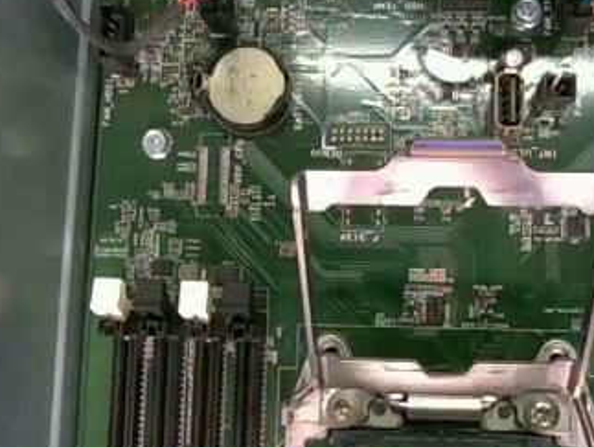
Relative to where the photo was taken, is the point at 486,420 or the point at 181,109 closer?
the point at 486,420

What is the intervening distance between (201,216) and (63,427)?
0.061 m

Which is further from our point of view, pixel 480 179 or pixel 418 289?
pixel 418 289

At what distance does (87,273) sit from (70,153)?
0.099 ft

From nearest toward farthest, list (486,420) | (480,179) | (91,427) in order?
(480,179), (486,420), (91,427)

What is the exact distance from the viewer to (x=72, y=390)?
18.5 cm

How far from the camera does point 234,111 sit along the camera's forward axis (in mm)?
185

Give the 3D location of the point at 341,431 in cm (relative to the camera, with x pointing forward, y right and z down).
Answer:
(16.4, 1.0, 4.7)

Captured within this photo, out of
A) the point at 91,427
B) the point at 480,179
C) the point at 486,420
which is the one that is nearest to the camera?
the point at 480,179

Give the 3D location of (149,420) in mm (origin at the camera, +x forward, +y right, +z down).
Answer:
(181, -35, 48)

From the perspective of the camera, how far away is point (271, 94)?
18.3 cm

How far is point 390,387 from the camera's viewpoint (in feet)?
0.566

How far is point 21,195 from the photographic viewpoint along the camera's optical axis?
169 millimetres

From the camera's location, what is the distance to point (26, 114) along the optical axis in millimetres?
170

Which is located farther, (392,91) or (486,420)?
(392,91)

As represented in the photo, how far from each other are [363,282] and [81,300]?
7.1cm

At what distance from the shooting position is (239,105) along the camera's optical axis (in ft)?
0.606

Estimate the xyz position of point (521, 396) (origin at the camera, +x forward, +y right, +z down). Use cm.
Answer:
(16.5, 5.2, 4.0)

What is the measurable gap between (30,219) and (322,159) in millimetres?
70

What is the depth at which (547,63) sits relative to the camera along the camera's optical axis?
18.0cm

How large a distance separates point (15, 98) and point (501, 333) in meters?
0.123

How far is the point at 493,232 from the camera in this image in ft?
0.580

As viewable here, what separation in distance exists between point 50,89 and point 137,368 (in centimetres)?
7.0
